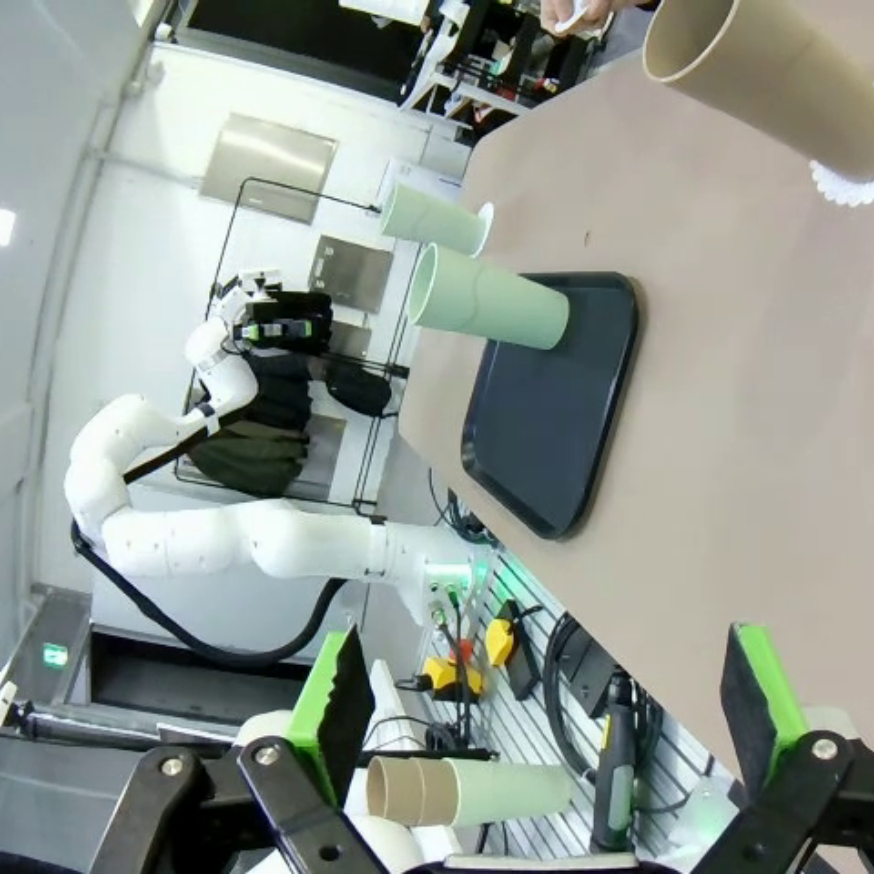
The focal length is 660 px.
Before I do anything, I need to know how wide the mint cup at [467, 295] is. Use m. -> 0.073 m
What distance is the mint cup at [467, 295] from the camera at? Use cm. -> 63.5 cm
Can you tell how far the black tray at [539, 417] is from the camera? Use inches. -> 28.3 in
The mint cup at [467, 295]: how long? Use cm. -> 17.1 cm
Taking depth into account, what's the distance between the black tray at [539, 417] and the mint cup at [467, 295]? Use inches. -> 6.3 in
